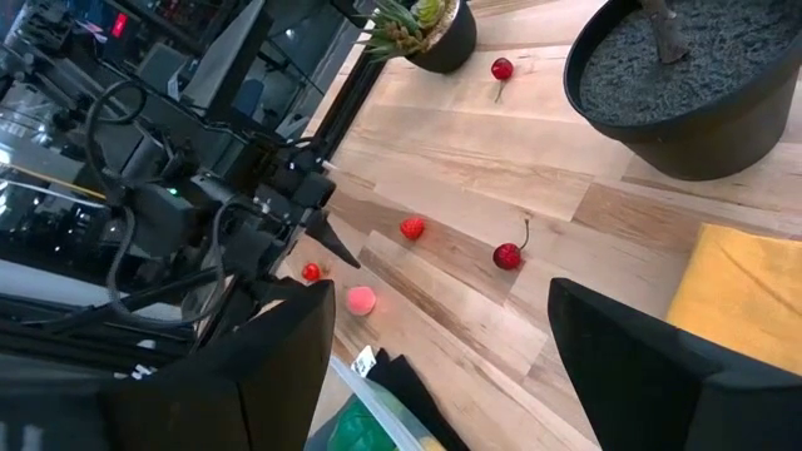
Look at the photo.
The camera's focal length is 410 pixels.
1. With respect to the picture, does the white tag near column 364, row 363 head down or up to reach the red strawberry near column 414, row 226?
up
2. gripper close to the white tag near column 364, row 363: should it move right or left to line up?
left
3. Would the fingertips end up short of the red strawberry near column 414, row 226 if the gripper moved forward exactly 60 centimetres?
No.
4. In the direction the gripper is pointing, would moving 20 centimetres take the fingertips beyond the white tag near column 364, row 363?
No.
